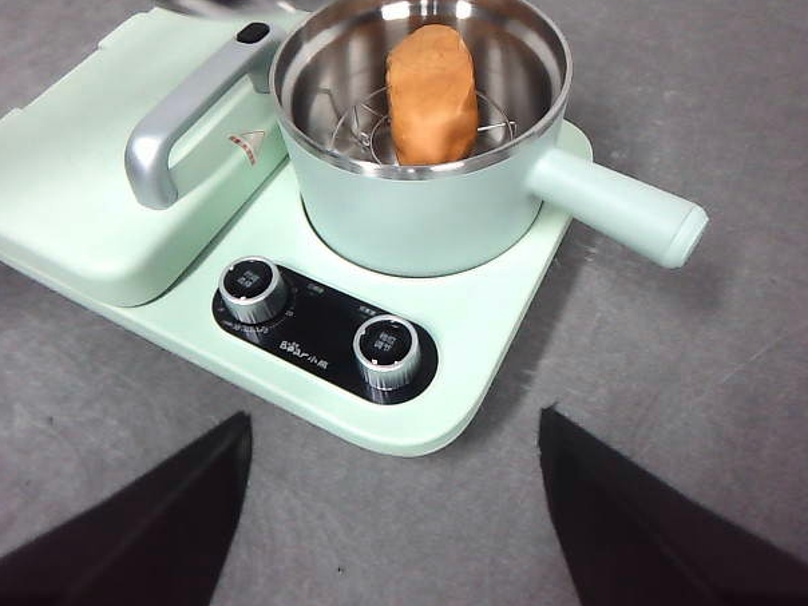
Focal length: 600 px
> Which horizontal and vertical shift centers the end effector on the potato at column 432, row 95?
2.0 centimetres right; 5.1 centimetres up
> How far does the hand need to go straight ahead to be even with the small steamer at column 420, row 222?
19.2 centimetres
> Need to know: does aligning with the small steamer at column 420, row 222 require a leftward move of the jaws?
No
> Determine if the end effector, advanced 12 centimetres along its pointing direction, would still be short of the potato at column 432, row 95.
Yes
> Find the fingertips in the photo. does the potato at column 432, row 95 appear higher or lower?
Higher
